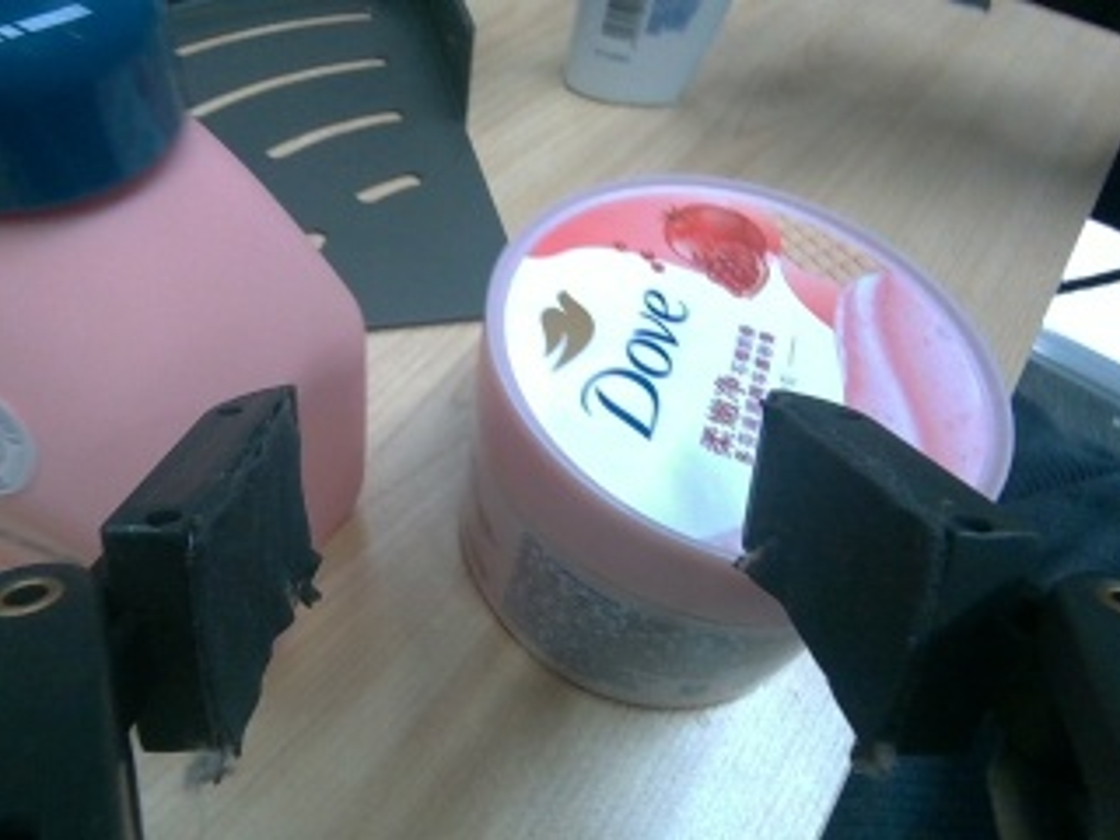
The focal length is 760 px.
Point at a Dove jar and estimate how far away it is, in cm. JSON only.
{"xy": [691, 295], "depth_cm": 14.7}
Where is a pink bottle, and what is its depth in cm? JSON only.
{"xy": [96, 288], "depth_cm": 9.5}
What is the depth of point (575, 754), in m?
0.162
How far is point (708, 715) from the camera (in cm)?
16.9
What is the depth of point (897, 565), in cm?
7.2
